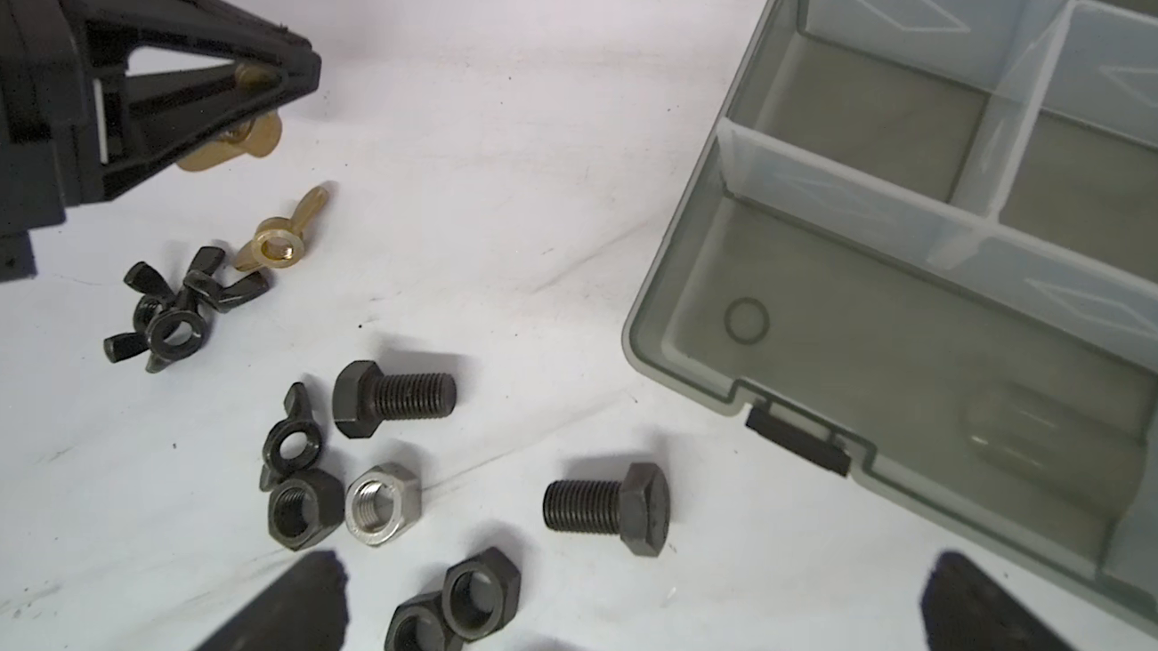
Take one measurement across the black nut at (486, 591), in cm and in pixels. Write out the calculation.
Actual size ≈ 2.9 cm
Edges: (442, 614), (520, 575)
Size in the image = sqrt((520 - 442)^2 + (614 - 575)^2) = 87 px
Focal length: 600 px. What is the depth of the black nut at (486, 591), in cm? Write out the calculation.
Depth = focal length * actual size / size in the image = 600 * 2.9 / 87 = 20.0 cm
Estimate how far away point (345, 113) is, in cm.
27.2
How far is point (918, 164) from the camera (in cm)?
21.1
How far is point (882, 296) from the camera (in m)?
0.206
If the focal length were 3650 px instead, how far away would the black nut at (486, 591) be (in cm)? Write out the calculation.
Depth = focal length * actual size / size in the image = 3650 * 2.9 / 87 = 121.7 cm
